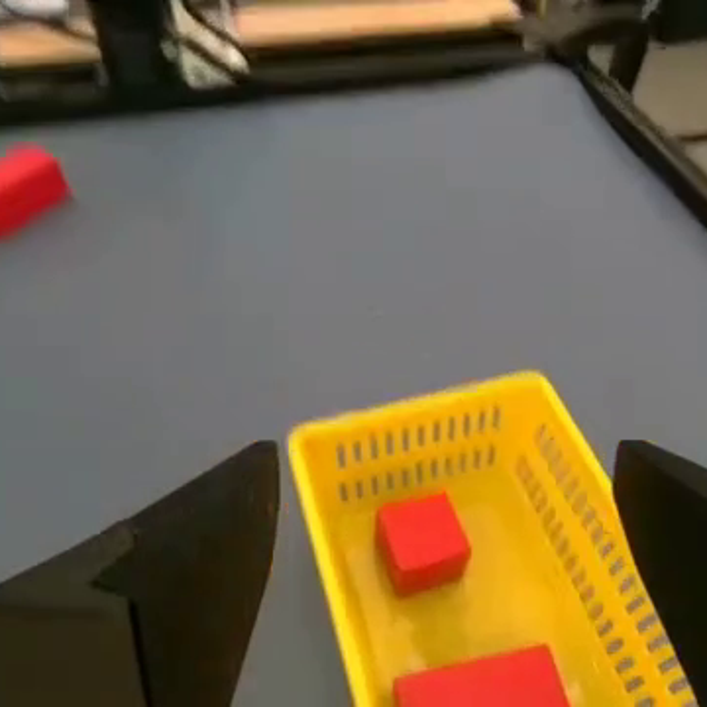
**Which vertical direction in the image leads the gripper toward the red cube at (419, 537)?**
Down.

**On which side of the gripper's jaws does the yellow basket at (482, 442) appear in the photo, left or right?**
Right.

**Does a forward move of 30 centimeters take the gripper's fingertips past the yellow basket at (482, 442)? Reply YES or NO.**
YES.

